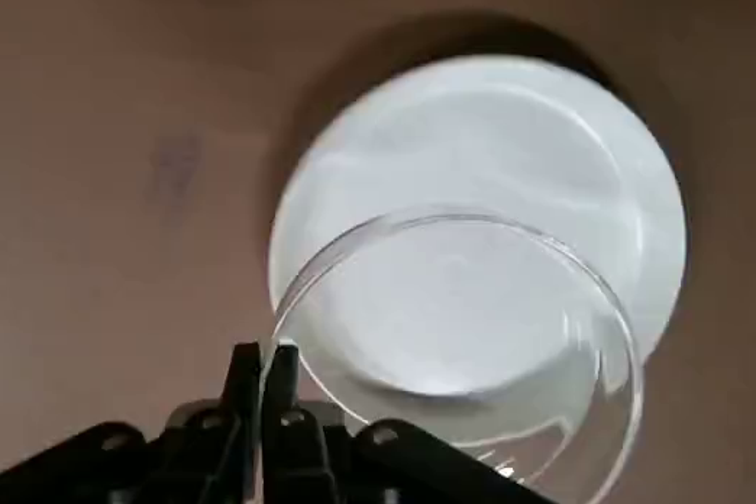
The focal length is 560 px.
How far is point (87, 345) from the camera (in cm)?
26.8
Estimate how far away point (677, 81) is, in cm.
24.8
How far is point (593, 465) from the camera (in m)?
0.25
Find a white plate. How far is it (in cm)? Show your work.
Position in the image: (519, 138)
Opposite edges: (297, 167), (684, 222)
Span in pixels = sqrt((684 - 297)**2 + (222 - 167)**2) = 391 px
Actual span ~ 17.1 cm
Distance = focal length * actual span / span in pixels = 560 * 17.1 / 391 = 24.5 cm
